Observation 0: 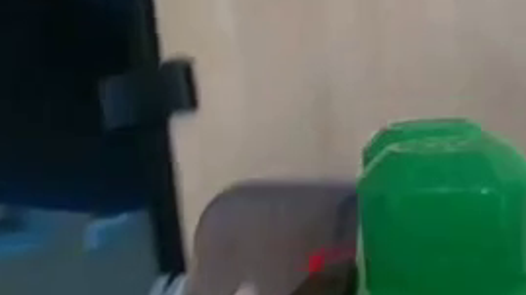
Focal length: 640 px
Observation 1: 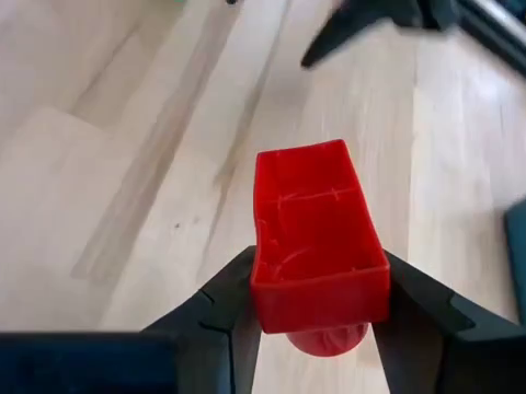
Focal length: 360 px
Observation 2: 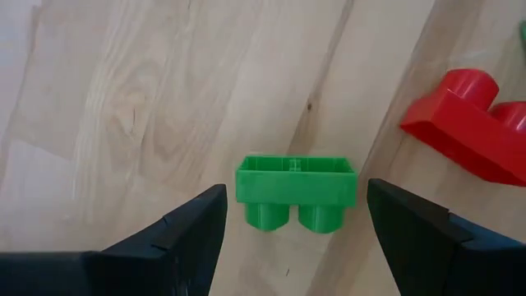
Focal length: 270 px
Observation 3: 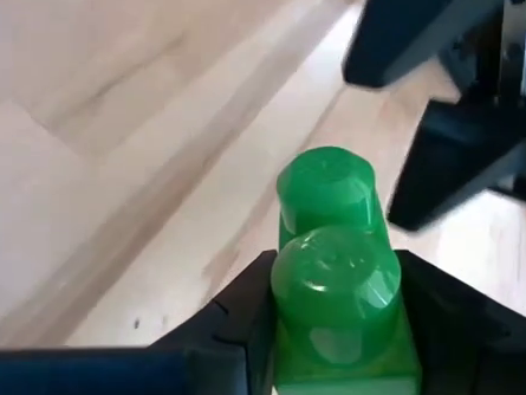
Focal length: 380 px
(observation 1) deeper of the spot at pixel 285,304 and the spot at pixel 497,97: the spot at pixel 497,97
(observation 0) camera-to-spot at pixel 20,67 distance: 67.1cm
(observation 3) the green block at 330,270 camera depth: 7.6cm
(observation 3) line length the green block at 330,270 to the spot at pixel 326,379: 2.3cm
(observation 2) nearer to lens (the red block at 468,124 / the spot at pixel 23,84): the red block at 468,124
